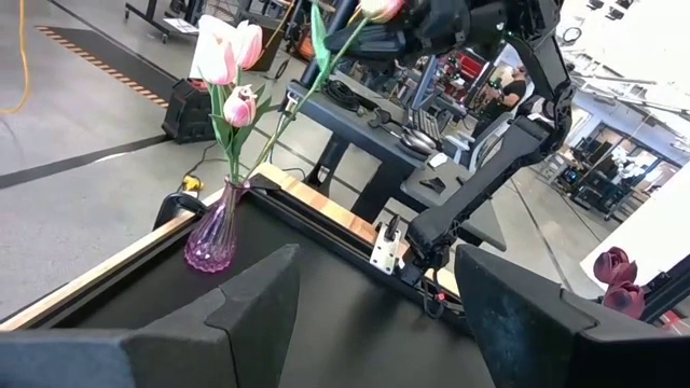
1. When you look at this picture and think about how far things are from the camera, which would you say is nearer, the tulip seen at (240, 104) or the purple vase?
The tulip
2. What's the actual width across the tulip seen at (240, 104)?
0.030 metres
